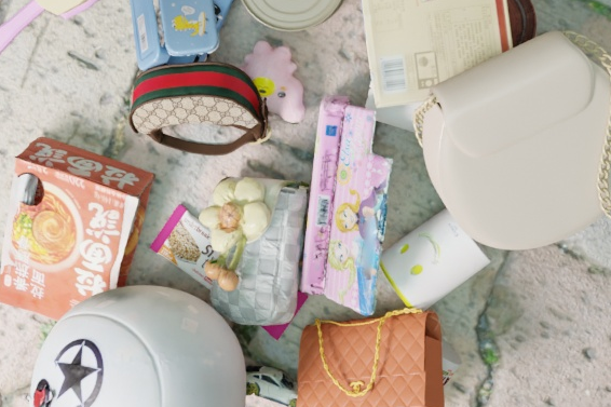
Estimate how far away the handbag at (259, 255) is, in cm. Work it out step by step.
Edges: (253, 178), (253, 325)
Real size: about 17.1 cm
Size in pixels = 325 - 178 = 147 px
Focal length: about 990 px
Depth = focal length * real size / size in pixels = 990 * 17.1 / 147 = 115.2 cm
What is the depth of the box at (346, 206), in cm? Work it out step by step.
Edges: (358, 106), (339, 305)
Real size: about 22.8 cm
Size in pixels = sqrt((358 - 339)^2 + (305 - 106)^2) = 200 px
Depth = focal length * real size / size in pixels = 990 * 22.8 / 200 = 112.9 cm
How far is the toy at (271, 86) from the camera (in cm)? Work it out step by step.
Edges: (255, 43), (303, 118)
Real size: about 10.6 cm
Size in pixels = sqrt((303 - 255)^2 + (118 - 43)^2) = 89 px
Depth = focal length * real size / size in pixels = 990 * 10.6 / 89 = 117.9 cm
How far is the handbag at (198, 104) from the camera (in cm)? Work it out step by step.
Edges: (129, 116), (267, 116)
Real size: about 16.3 cm
Size in pixels = 267 - 129 = 138 px
Depth = focal length * real size / size in pixels = 990 * 16.3 / 138 = 116.9 cm
